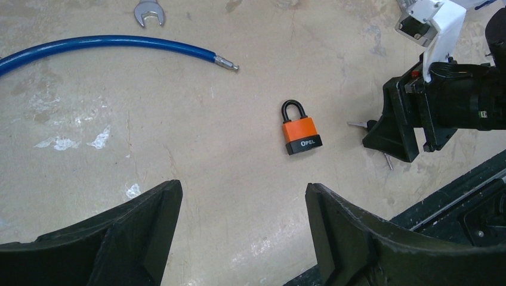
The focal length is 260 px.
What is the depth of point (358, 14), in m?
0.414
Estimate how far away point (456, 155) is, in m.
0.432
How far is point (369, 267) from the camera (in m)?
0.069
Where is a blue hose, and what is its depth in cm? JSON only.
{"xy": [62, 46], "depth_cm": 28.2}
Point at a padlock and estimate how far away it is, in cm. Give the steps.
Location: (302, 138)
Opposite edges: (289, 100), (306, 150)
Size in the image = sqrt((306 - 289)**2 + (150 - 100)**2) = 53 px
True size ~ 7.3 cm
Distance from the camera = focal length * true size / size in the image = 260 * 7.3 / 53 = 35.8 cm
